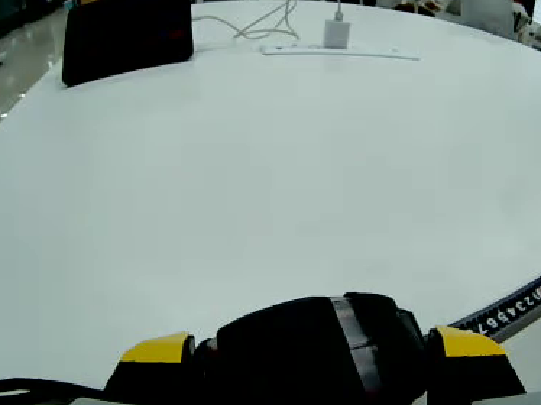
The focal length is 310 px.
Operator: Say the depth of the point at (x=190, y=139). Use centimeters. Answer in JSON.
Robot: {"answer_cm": 28.3}
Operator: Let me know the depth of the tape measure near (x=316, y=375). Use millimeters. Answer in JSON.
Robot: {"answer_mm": 70}
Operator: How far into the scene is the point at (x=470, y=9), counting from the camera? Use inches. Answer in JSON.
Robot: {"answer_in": 39.0}
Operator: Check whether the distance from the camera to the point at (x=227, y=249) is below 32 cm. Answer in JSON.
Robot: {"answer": true}
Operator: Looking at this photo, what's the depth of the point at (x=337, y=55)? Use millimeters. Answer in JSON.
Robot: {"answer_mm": 465}
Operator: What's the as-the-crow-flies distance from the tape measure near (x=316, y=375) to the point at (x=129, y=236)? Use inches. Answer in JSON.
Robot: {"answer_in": 6.9}
